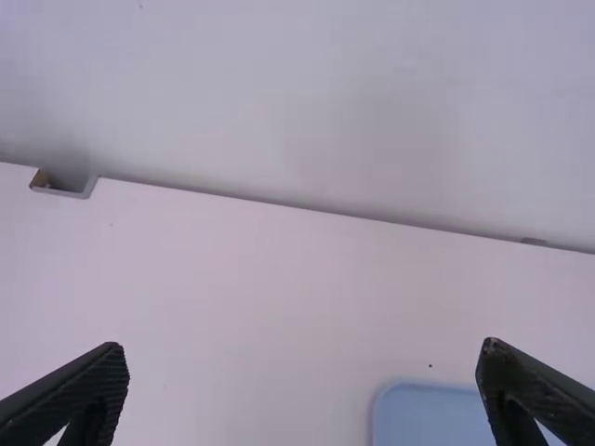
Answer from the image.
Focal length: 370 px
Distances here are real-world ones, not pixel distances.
- spatial distance pixel (528, 107) to pixel (500, 212): 16 cm
- spatial distance pixel (288, 129) to pixel (463, 273): 26 cm
- spatial distance pixel (470, 33) to pixel (342, 189): 20 cm
